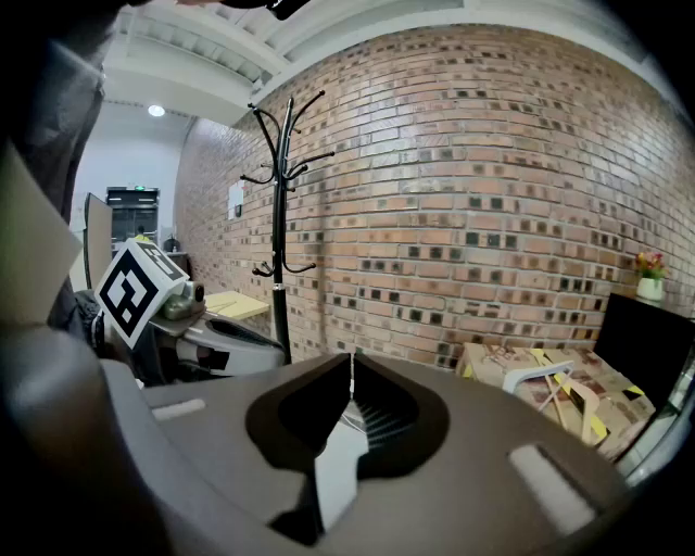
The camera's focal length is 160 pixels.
- farther from viewpoint pixel x=306, y=337 vs pixel x=477, y=350: pixel x=306, y=337
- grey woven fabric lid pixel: not in view
- depth to the rack: 52.7 cm
